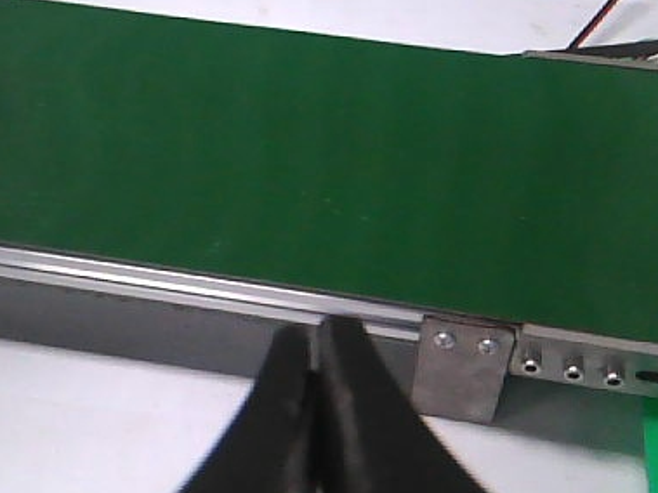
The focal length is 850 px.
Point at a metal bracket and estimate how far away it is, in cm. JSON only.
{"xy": [464, 356], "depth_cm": 31.6}
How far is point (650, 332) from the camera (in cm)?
30.1
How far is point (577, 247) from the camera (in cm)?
32.6
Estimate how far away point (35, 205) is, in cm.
33.9
